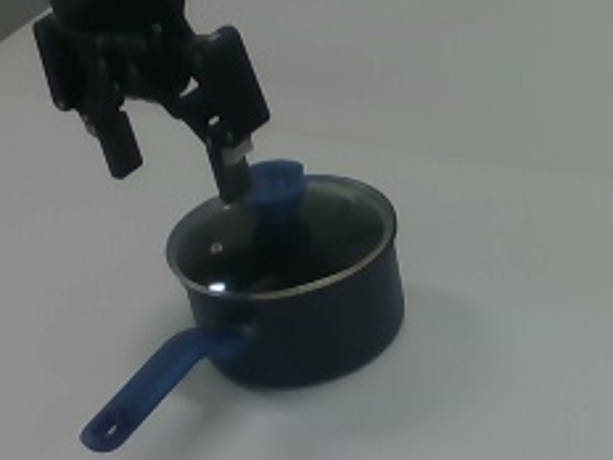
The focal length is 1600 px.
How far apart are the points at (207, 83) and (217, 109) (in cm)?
1.6
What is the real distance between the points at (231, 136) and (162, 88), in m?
0.047
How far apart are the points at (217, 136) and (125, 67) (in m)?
0.063
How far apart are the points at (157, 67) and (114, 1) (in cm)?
4.9
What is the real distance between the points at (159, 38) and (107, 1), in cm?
3.6
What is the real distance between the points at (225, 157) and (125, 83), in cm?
7.2
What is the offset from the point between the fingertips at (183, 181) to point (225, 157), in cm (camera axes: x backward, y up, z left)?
5.0, 1.2, -3.2
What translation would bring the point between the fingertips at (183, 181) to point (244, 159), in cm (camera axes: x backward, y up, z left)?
4.3, 1.0, -4.1
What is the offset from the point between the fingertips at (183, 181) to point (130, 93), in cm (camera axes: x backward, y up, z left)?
3.7, 4.8, 2.4
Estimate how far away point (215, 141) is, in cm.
88.6
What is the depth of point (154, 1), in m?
0.857
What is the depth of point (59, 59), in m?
0.932
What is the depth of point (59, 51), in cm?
92.6
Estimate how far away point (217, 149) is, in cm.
89.6
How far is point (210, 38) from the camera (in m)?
0.857
